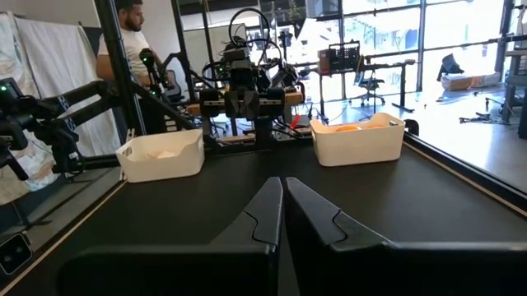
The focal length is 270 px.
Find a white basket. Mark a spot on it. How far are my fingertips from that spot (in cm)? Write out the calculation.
Where the fingertips would meet: pixel (289, 194), depth ≈ 10.9 cm
White basket: pixel (142, 168), depth ≈ 64.5 cm
Ahead = object depth - fingertip depth = 64.5 - 10.9 = 53.6 cm
Right of the fingertips ≈ -30.2 cm
Down from the fingertips ≈ 2.9 cm
Straight-line distance = √(ahead² + right² + down²) = √(53.6² + (-30.2)² + 2.9²) = 61.6 cm
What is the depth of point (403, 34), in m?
3.768
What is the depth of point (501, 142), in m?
2.411
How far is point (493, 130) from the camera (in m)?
2.697
